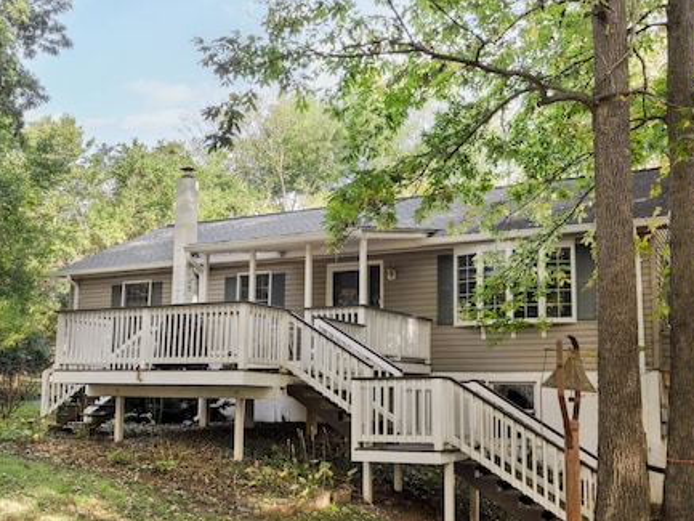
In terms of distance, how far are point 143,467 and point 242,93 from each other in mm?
5152

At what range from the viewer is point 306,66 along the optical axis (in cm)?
805

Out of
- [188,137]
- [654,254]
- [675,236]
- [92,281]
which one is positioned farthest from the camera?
[188,137]

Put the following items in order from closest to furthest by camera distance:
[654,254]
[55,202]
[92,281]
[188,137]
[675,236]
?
[675,236] → [654,254] → [92,281] → [55,202] → [188,137]

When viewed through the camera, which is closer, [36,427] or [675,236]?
[675,236]

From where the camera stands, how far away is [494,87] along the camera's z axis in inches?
380

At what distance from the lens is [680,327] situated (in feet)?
22.2

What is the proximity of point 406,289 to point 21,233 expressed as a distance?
16419mm

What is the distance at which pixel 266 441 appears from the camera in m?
11.1

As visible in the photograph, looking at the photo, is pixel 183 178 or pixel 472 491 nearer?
pixel 472 491

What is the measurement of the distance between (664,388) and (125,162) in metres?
28.4

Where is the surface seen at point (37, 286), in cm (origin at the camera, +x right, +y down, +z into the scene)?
(-1418, 120, 2990)

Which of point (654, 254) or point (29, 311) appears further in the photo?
point (29, 311)

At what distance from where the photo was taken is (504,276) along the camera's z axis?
381 inches

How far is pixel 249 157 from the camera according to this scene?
37673mm

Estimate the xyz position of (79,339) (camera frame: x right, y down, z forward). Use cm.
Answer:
(-443, 131, 1075)

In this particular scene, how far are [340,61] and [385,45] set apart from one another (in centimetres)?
58

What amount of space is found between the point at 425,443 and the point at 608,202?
12.1 feet

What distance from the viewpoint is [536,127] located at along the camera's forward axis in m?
10.3

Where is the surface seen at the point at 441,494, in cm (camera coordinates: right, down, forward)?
(147, 364, 987)

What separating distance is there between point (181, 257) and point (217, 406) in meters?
3.39

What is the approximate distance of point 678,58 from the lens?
286 inches

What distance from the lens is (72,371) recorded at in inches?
422
